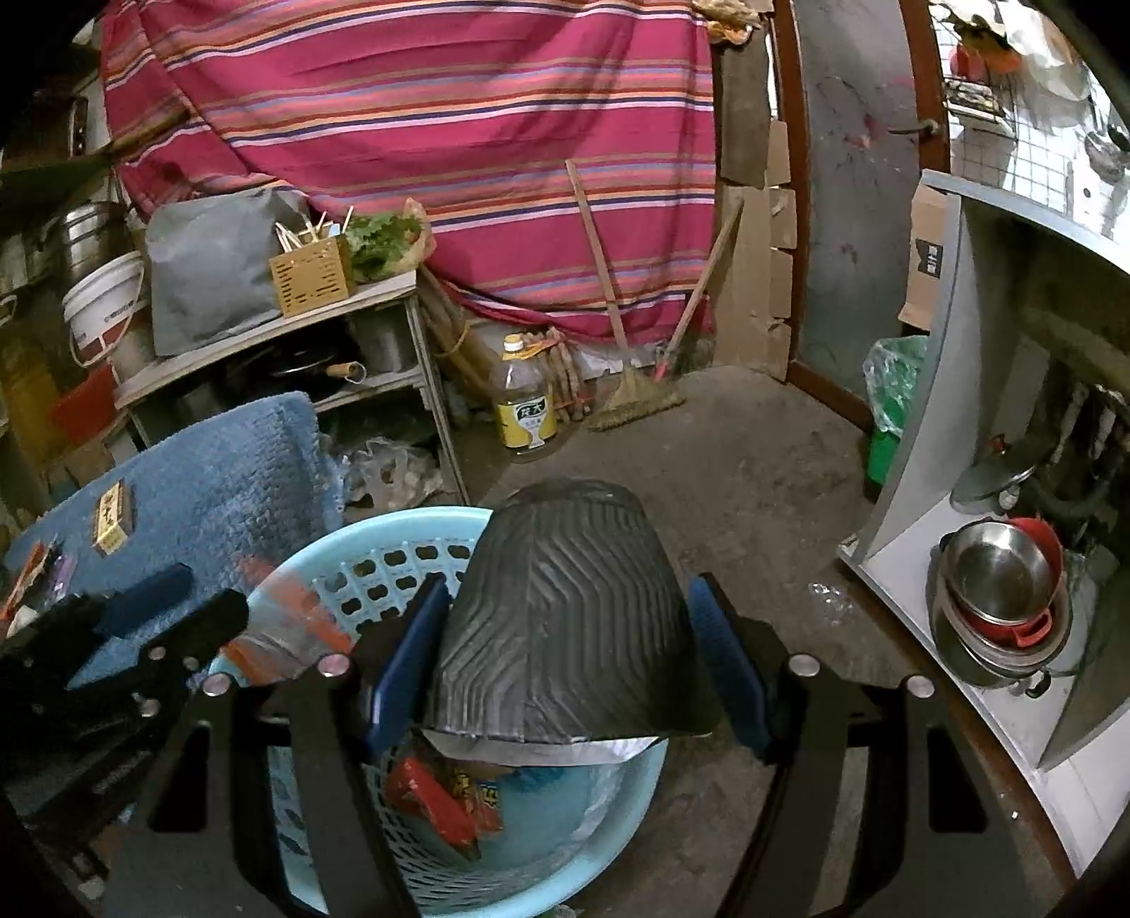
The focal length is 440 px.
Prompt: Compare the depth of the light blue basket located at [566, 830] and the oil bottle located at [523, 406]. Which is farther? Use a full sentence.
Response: Of the two, the light blue basket located at [566, 830] and the oil bottle located at [523, 406], the farther is the oil bottle.

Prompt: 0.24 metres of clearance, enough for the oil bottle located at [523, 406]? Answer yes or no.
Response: yes

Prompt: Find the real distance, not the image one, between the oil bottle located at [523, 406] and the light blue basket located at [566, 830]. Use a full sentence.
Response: The 3D distance between the oil bottle located at [523, 406] and the light blue basket located at [566, 830] comes to 0.934 metres.

